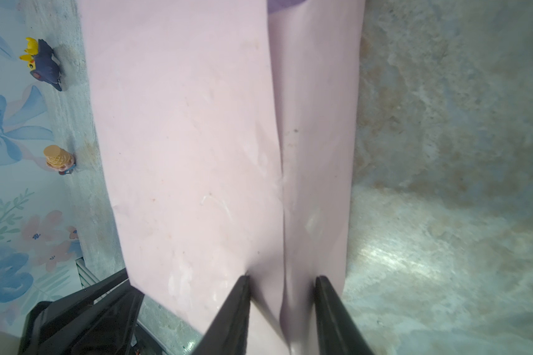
the wrapping paper @ (225, 91) side relative to gripper (left/right): Left.
Hand cam up/down from the tool axis for the wrapping paper @ (225, 91): Up.
the wrapping paper @ (225, 91) depth from viewpoint: 7 cm.
